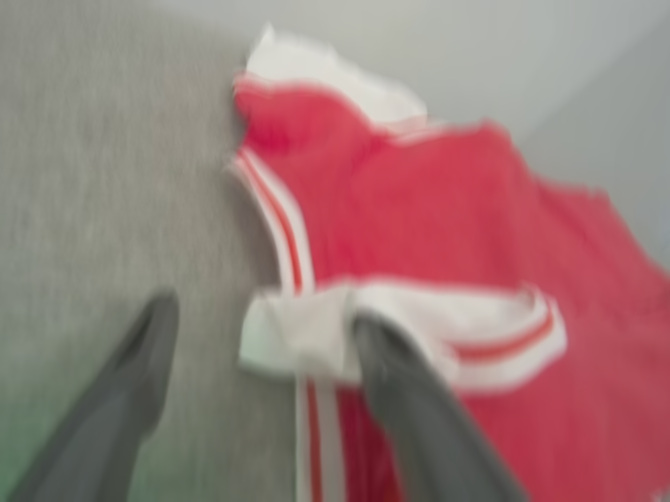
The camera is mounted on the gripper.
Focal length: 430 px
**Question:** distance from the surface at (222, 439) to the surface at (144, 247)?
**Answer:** About 6 centimeters apart.

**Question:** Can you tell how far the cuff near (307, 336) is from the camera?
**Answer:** 12 centimeters or so.

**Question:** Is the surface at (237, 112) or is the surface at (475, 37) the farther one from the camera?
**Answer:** The surface at (475, 37), by depth.

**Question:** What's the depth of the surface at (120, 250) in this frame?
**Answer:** The camera is 12 centimeters from the surface at (120, 250).

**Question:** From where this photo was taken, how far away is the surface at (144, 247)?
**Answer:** Somewhere near 13 centimeters.

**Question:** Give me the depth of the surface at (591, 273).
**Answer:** Roughly 30 centimeters.

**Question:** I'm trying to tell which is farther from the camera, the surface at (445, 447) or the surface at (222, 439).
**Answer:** The surface at (222, 439) is further away.

